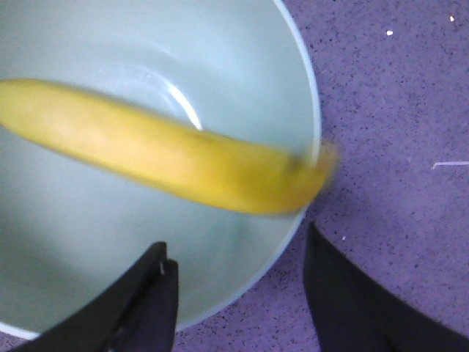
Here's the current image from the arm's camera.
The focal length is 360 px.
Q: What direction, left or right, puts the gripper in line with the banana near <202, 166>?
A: My answer: left.
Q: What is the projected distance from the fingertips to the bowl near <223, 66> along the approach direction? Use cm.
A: About 14.0 cm, forward only.
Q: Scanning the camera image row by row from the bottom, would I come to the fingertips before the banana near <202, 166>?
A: Yes.
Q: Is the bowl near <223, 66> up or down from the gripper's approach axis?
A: It's up.
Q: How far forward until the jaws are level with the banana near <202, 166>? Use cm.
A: 7.9 cm forward.
